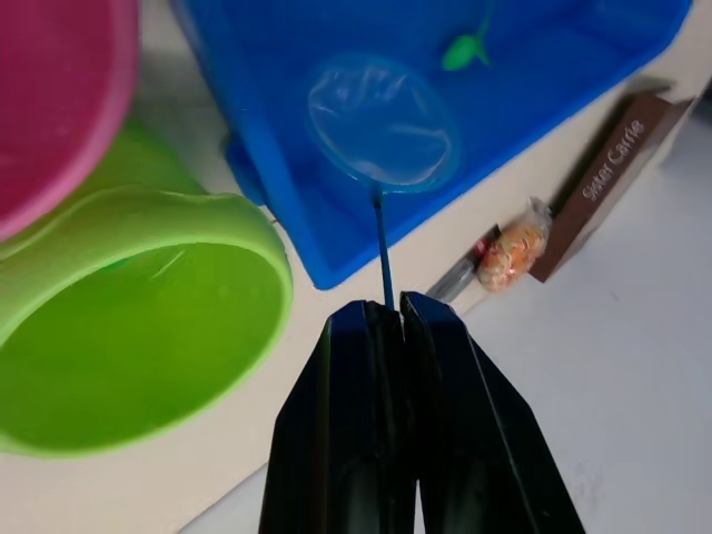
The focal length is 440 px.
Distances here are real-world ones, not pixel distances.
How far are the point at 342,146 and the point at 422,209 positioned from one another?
0.062 m

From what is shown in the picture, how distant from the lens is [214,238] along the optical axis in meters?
0.129

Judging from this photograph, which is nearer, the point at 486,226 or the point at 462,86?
the point at 462,86

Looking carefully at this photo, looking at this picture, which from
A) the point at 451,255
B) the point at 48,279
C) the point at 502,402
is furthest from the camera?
the point at 451,255

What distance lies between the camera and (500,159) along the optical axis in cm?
24.0

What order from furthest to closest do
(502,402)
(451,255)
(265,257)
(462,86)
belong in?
1. (451,255)
2. (462,86)
3. (265,257)
4. (502,402)

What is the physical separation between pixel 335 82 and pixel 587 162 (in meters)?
0.462

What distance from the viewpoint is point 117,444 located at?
0.145 meters

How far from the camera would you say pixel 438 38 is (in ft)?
0.771

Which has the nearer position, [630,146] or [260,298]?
[260,298]

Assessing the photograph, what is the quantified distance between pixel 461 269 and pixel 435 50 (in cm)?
30.2

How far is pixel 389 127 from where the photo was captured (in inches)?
7.35

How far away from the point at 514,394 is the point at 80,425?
14.0 cm

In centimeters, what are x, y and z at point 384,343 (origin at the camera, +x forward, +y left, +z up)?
(7.4, -0.5, -1.3)

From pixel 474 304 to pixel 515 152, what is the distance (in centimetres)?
41.8

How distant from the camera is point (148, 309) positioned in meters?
0.186

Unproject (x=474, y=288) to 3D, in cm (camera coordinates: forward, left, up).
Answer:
(59.5, -16.2, -3.4)

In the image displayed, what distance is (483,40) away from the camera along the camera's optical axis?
257 mm

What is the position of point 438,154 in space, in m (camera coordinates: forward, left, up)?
(0.193, -0.037, 0.049)

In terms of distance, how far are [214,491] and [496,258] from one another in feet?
1.285

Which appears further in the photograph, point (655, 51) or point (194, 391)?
point (655, 51)

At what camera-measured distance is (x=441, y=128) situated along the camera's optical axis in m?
0.197

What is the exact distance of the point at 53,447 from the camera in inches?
5.02
